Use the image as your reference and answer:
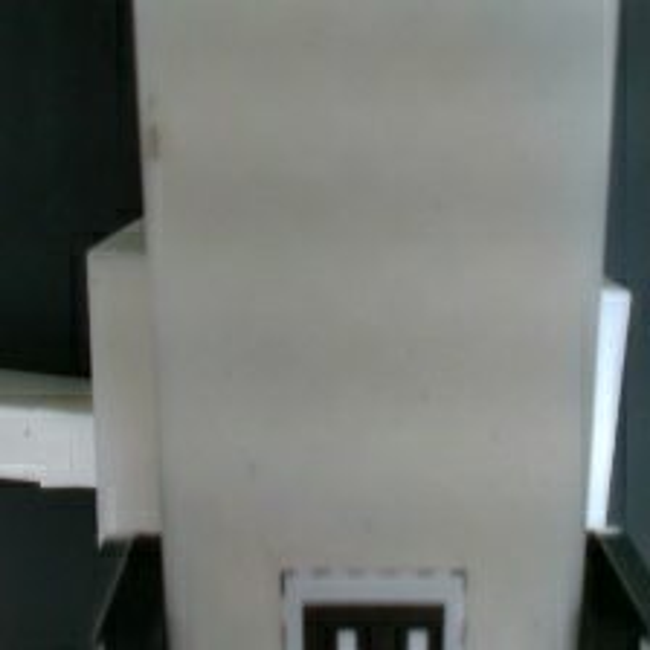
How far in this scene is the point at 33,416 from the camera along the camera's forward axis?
0.690 ft

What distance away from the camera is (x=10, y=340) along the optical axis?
0.236m

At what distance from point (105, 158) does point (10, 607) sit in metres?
0.152

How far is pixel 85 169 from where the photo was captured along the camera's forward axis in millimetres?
227

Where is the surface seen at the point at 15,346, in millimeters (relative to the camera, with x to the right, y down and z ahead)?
(-161, 8, 236)

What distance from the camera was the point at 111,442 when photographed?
114mm

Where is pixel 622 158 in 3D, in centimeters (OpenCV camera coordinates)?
(14.7, -4.6, 23.1)

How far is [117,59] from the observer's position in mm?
221

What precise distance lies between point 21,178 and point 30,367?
0.178 feet

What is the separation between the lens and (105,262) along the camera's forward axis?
10.9cm

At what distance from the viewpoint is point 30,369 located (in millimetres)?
238

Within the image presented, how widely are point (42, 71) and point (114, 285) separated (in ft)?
0.509

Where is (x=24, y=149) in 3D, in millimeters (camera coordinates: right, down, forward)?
(-150, -47, 225)

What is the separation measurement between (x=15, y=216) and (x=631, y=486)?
13.12 inches

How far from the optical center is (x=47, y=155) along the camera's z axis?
0.226m

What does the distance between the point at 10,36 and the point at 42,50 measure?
16 mm

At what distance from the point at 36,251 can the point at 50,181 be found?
0.022 m

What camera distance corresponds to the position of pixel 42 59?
0.220m
